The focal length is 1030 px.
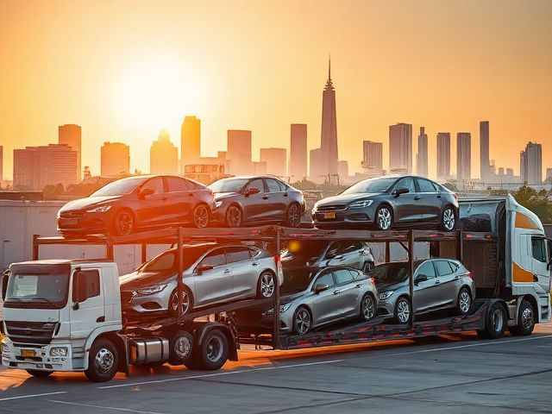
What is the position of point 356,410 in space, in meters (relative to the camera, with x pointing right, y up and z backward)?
(1.23, -3.11, -15.76)

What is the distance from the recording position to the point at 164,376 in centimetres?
2036

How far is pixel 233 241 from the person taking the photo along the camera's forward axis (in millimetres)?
22967

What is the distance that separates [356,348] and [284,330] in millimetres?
4301

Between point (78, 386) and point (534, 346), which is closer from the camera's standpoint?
point (78, 386)

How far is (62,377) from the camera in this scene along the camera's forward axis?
20367mm

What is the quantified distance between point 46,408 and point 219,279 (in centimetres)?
617

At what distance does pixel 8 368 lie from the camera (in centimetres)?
2243

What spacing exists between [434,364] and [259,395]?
6032 millimetres

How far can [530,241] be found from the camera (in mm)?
29536

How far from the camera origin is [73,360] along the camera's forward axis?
18.8 m

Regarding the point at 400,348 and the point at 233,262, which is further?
the point at 400,348

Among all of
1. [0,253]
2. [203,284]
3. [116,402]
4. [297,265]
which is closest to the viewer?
[116,402]

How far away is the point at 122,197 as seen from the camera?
21.1 meters

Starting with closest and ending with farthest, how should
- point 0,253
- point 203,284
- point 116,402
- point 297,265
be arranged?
point 116,402
point 203,284
point 297,265
point 0,253

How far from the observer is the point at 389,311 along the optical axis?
25389mm

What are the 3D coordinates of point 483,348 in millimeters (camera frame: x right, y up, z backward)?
(5236, -3560, -25952)

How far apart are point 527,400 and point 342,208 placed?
31.6 feet

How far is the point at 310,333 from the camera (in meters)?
23.2

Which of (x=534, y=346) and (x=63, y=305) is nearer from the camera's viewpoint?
(x=63, y=305)

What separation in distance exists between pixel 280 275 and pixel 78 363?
5630 mm

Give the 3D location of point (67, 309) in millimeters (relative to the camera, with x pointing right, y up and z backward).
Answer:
(-3805, -1867, -18877)

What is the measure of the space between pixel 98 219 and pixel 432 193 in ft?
32.9
